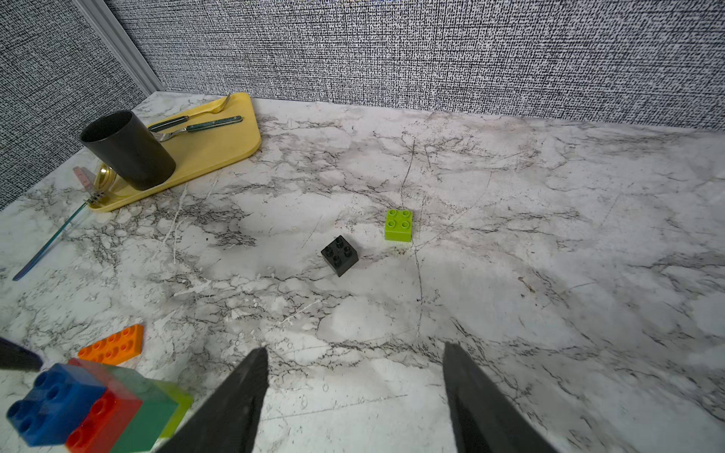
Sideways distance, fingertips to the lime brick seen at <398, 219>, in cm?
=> 5.4 cm right, approximately.
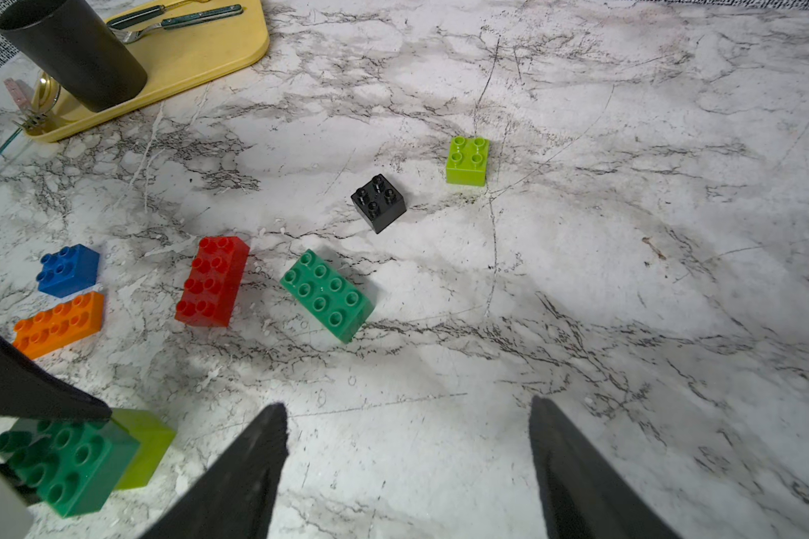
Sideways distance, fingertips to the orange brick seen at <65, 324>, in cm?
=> 27.7 cm left, approximately.
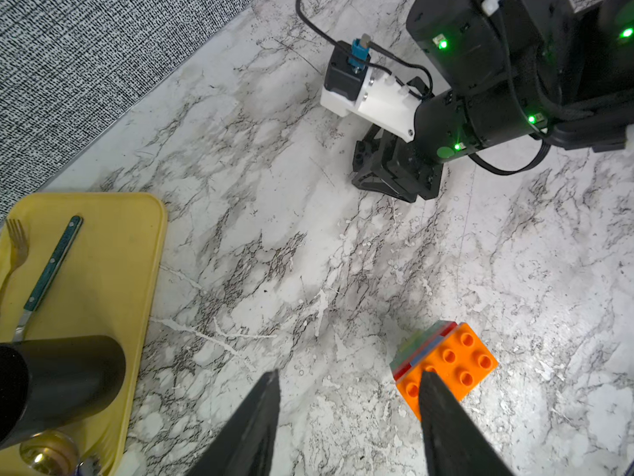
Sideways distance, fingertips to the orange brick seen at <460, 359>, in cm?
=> 7.7 cm right, approximately.
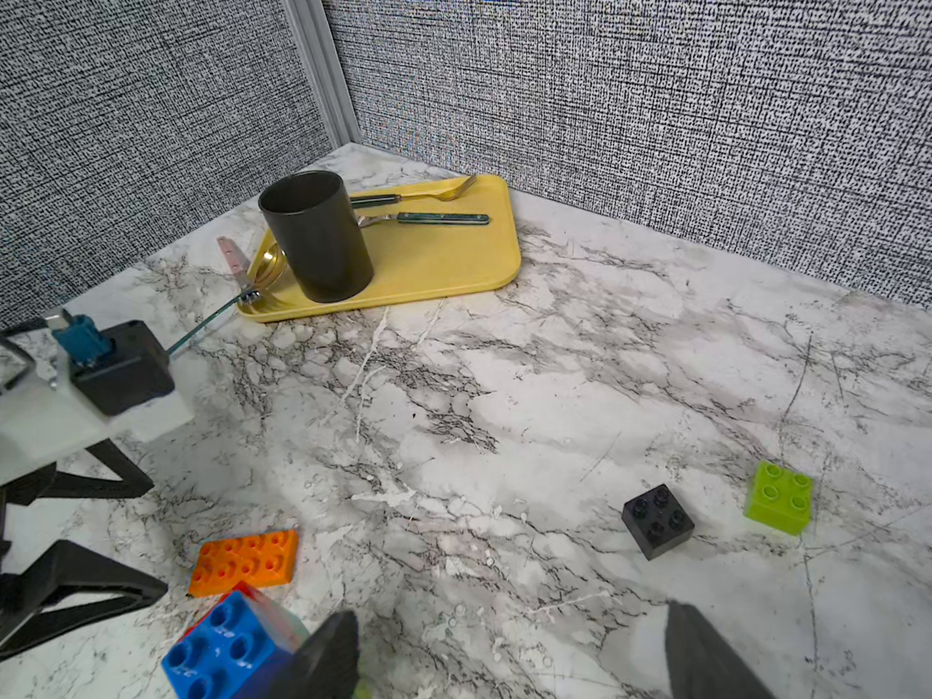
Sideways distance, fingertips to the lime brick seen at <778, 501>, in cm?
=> 16.9 cm right, approximately.
